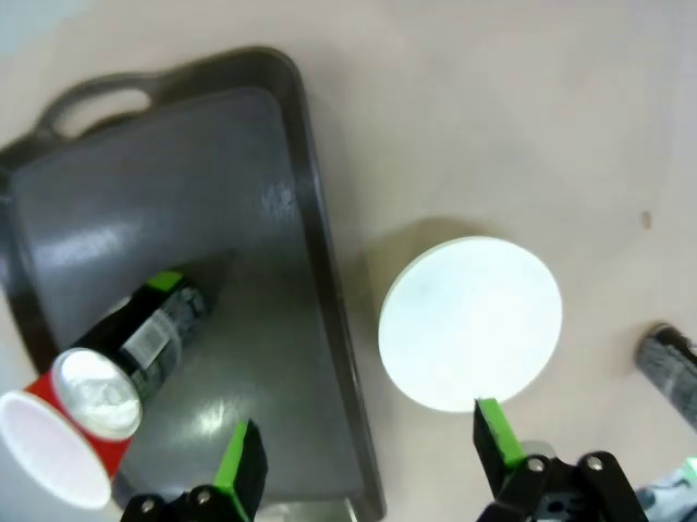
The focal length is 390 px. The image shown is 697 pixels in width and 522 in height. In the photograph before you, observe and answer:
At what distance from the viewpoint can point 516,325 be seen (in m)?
0.234

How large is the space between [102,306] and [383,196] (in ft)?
0.694

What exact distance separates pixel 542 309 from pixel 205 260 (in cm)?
22.1

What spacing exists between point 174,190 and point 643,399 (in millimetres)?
462

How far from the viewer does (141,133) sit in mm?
216

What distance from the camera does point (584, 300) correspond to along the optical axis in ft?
0.873

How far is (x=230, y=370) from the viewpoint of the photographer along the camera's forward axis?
0.272 m

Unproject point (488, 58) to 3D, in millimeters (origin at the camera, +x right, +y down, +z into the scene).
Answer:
(95, -135, 216)

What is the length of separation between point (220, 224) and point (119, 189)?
0.074 m

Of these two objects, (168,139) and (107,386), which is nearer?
(107,386)

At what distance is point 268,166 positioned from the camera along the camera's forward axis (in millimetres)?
231

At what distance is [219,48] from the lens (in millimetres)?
205

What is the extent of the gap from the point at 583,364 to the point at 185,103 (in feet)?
1.180

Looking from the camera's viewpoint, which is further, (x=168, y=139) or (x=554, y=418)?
(x=554, y=418)

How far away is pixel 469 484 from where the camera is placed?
0.329 meters

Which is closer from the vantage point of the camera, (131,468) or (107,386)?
(107,386)

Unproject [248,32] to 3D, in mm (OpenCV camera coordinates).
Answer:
(-54, -142, 203)

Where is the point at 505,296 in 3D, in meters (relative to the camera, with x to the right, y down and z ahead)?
(0.102, 0.016, 0.228)

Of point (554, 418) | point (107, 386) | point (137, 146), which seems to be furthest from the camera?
point (554, 418)

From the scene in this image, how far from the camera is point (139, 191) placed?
229 millimetres

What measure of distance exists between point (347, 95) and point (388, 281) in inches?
4.74

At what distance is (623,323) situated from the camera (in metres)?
0.275

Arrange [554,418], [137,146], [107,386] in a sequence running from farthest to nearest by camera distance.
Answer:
1. [554,418]
2. [137,146]
3. [107,386]
